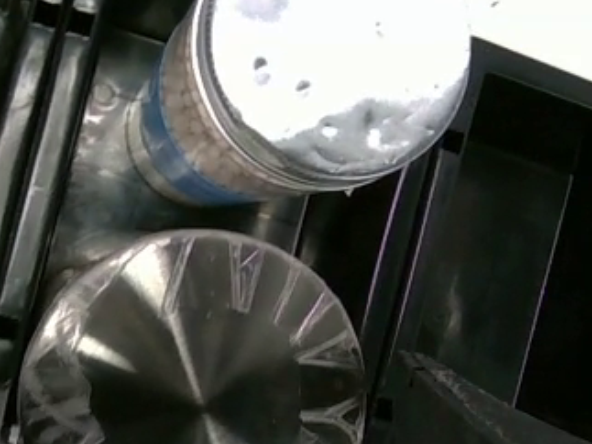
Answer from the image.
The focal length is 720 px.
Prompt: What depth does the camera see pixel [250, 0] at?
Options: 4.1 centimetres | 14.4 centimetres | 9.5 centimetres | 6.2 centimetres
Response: 14.4 centimetres

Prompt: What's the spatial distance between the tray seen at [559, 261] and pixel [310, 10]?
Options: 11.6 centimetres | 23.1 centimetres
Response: 23.1 centimetres

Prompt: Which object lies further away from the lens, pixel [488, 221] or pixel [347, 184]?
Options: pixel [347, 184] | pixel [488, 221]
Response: pixel [488, 221]

